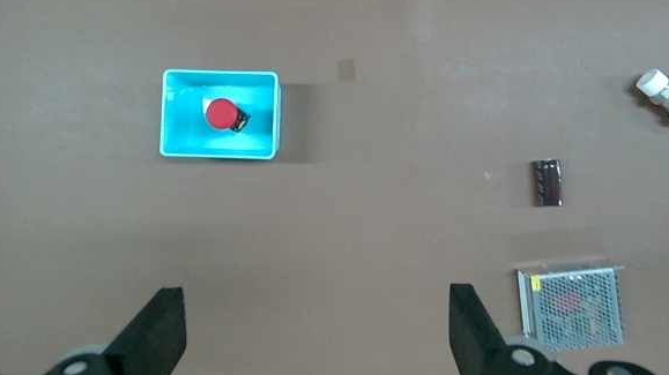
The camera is 62.2 cm above the tabletop.
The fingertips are 45.6 cm off the tabletop.
